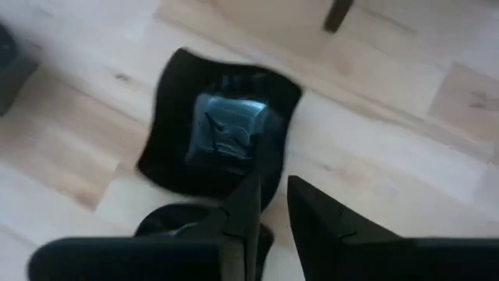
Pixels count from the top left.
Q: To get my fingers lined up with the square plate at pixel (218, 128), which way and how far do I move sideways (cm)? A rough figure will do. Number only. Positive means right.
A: -3
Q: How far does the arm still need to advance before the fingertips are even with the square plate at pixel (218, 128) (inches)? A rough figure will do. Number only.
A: 3
